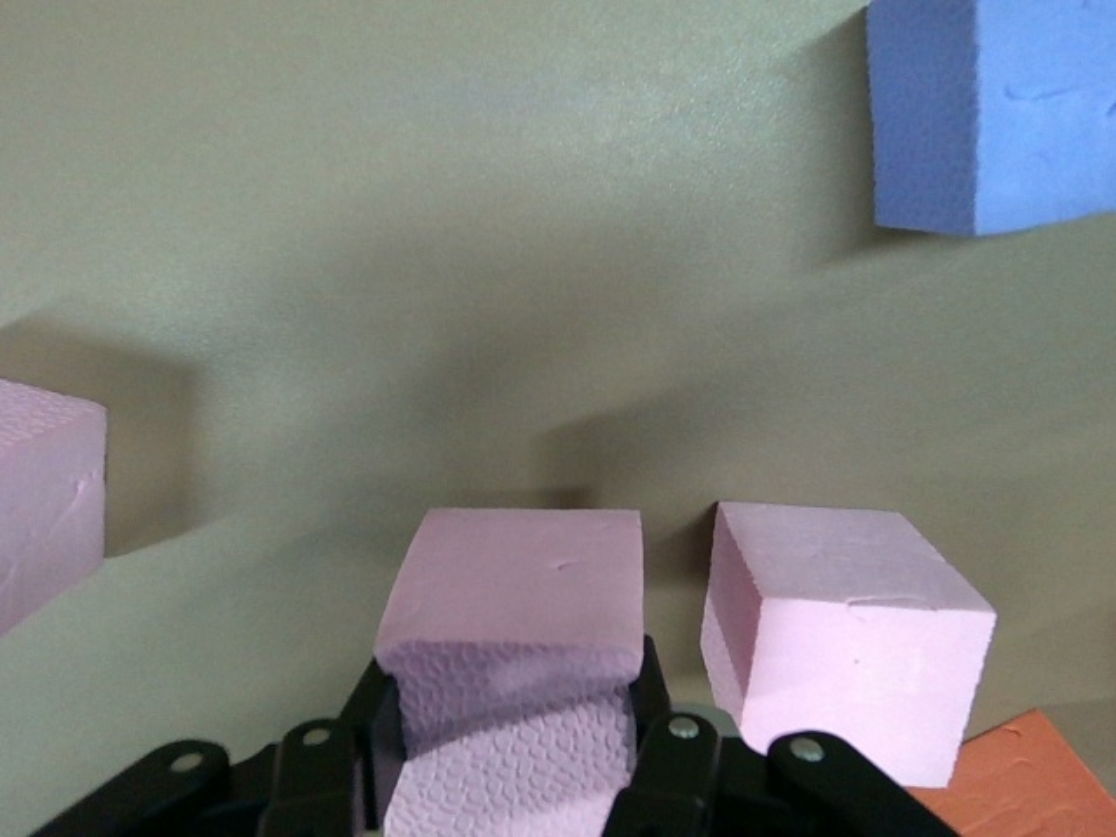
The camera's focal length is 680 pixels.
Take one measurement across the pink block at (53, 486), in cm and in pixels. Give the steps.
Actual size ≈ 6.8 cm
Edges: (53, 393), (53, 597)
Size in the image = 597 − 393 = 204 px
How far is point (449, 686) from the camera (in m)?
0.14
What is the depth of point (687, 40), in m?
0.18
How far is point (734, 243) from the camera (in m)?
0.20
